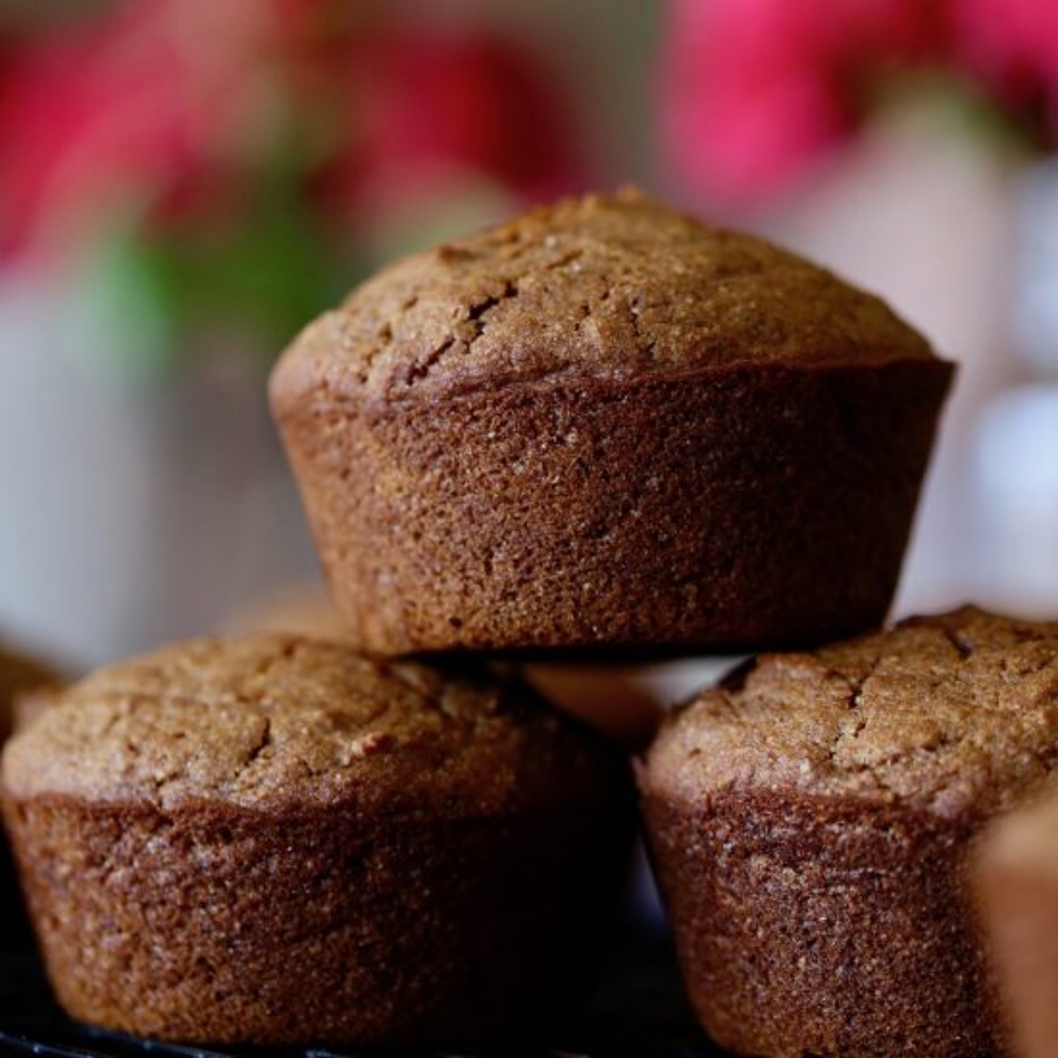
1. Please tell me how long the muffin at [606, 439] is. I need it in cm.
6.7 cm.
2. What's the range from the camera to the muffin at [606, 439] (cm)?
23.6 cm.
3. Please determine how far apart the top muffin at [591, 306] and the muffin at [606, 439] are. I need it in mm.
14 mm.
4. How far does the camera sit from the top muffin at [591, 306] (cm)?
23.5 cm.
